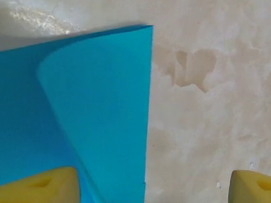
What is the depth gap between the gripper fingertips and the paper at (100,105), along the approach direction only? 0.063m
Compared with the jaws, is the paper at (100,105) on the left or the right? left
